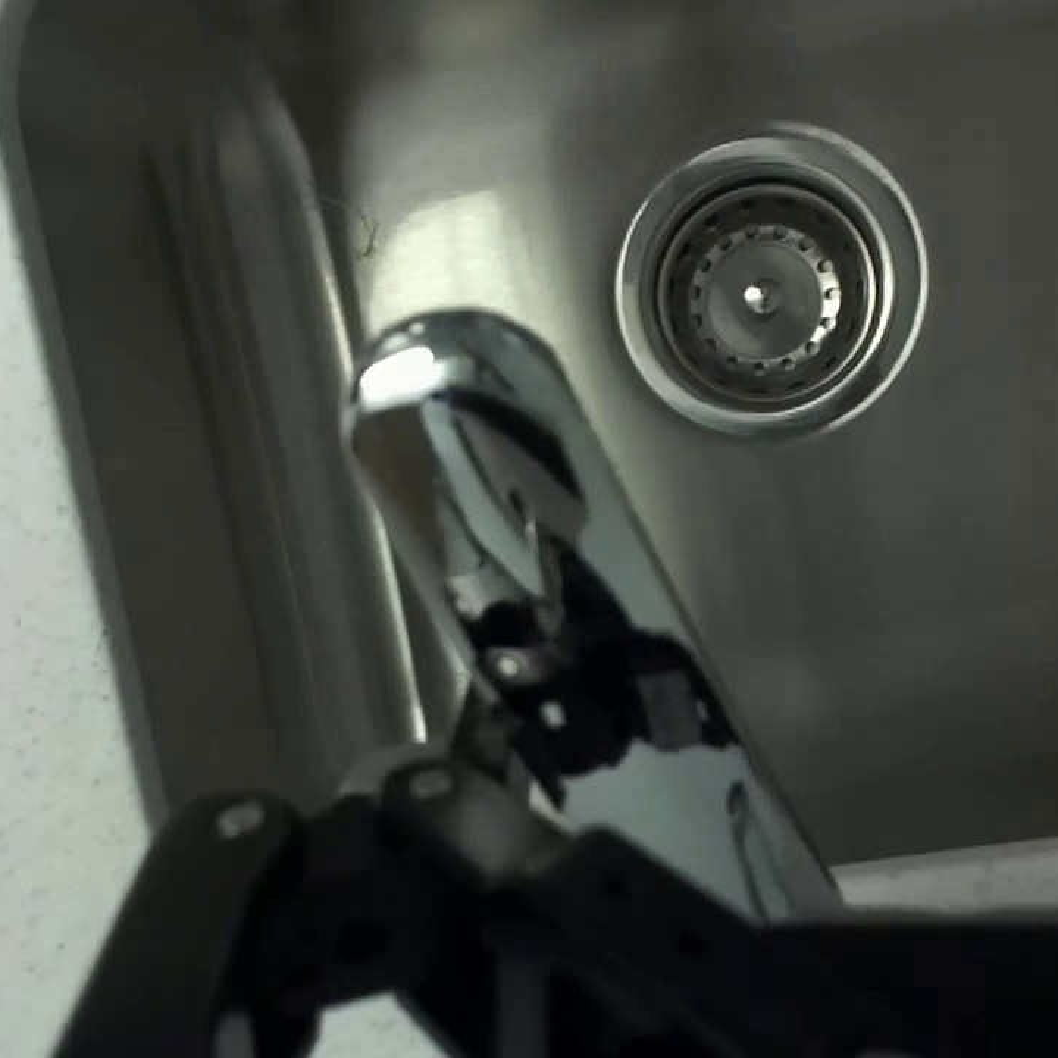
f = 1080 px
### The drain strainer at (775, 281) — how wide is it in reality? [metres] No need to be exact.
0.11 metres

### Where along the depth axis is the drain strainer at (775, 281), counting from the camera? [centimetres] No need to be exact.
42 centimetres

